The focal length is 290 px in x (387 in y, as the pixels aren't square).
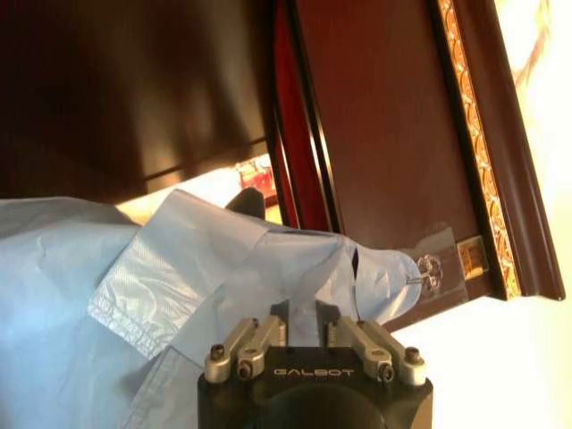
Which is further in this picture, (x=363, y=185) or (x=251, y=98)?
(x=251, y=98)

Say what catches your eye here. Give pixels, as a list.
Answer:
- film (206,285)

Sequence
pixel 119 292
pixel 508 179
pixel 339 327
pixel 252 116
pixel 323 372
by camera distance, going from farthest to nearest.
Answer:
pixel 252 116 > pixel 508 179 > pixel 119 292 > pixel 339 327 > pixel 323 372

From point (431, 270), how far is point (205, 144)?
1036mm

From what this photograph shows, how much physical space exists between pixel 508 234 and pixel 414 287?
0.301 feet

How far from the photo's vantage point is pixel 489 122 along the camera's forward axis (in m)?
0.26

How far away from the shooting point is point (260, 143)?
137.4cm

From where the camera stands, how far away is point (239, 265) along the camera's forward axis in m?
0.23

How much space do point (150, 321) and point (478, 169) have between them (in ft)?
0.95

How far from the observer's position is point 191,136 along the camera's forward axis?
102.4cm

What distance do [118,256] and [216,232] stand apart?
72mm

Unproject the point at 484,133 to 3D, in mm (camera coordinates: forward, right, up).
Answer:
(259, 174, 56)

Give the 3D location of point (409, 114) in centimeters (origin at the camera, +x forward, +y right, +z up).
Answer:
(27.1, 11.1, 7.2)

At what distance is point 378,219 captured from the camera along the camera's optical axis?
26.0 centimetres

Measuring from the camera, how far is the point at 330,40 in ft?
0.88

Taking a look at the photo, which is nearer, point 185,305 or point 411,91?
point 185,305

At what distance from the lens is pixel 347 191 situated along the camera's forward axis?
10.24 inches

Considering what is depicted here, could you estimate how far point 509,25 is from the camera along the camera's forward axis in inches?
9.89
